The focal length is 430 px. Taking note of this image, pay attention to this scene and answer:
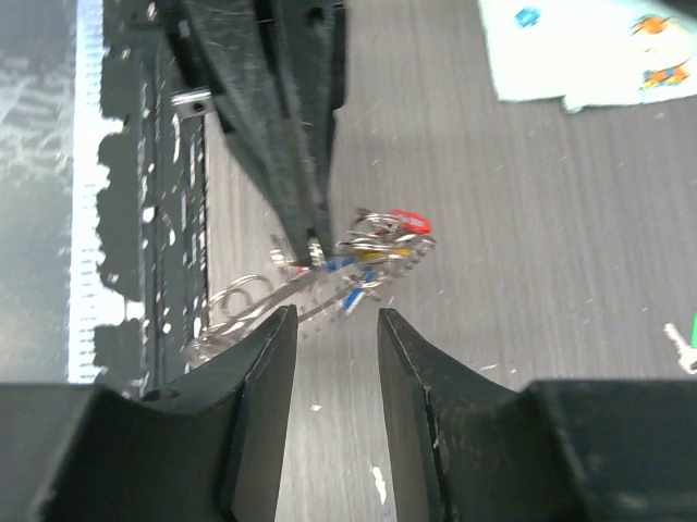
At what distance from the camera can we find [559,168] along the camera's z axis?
0.451m

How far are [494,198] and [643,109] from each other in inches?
7.98

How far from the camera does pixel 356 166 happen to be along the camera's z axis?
1.446ft

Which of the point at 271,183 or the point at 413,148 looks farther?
the point at 413,148

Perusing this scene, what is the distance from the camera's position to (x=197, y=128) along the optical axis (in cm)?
43.9

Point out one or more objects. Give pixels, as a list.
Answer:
- red tag (412, 222)

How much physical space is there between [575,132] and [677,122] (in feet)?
0.386

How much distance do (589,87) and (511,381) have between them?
1.071 feet

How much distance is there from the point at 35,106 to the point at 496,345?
52.4cm

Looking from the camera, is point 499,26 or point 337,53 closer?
point 337,53

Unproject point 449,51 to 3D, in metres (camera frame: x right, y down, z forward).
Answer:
(0.117, -0.236, 0.466)

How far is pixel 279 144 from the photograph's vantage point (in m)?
0.147

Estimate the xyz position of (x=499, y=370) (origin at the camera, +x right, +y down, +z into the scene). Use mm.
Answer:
(152, 102, 415)

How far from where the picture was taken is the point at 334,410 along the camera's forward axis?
402mm

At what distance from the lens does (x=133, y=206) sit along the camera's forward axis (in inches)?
16.60

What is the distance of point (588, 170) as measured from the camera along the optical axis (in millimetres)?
452

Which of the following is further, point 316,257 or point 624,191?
point 624,191

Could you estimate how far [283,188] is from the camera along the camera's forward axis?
0.497ft
